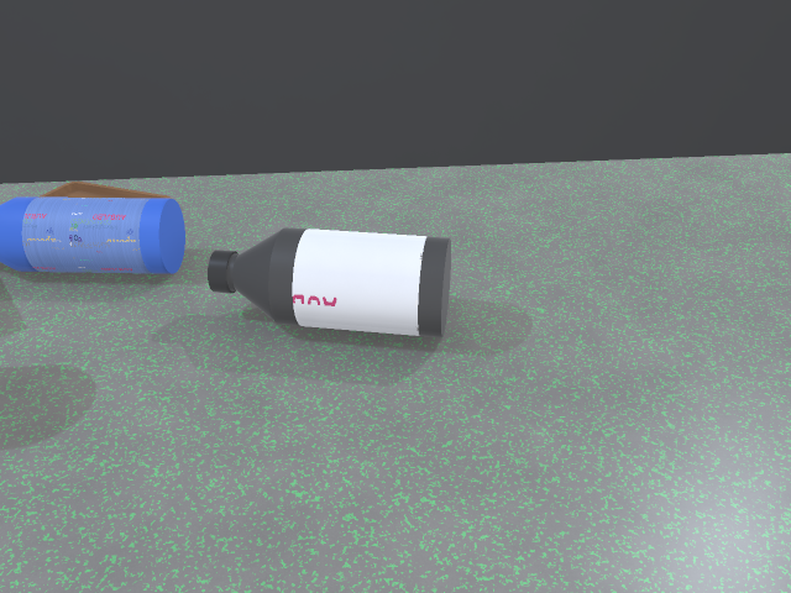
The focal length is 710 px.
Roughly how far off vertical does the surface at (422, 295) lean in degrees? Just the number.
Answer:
20
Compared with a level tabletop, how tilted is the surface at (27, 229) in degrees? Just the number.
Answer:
56
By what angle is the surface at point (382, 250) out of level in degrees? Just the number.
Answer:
20
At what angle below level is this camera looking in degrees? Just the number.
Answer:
31
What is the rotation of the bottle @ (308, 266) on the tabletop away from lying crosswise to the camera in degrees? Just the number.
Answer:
9
